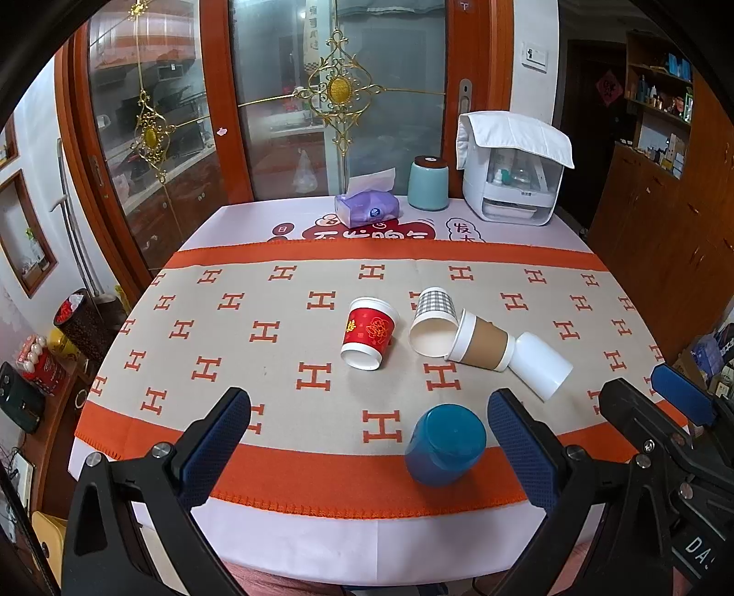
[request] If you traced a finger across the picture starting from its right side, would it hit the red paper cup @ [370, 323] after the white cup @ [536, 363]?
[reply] Yes.
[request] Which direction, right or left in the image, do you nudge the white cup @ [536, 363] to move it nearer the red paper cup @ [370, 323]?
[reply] Left.
